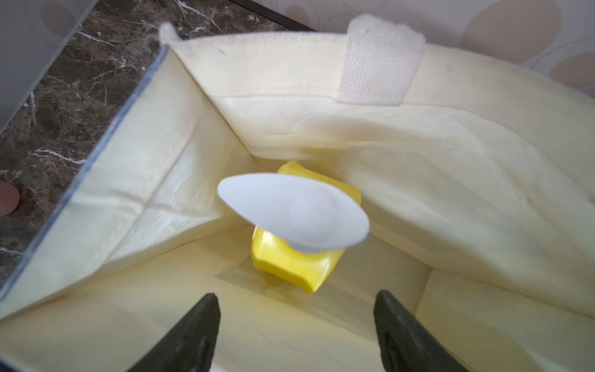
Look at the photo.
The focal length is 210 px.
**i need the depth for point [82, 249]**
104 mm

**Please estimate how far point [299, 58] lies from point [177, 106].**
70 mm

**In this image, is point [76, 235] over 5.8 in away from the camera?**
No

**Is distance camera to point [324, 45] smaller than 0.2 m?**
Yes

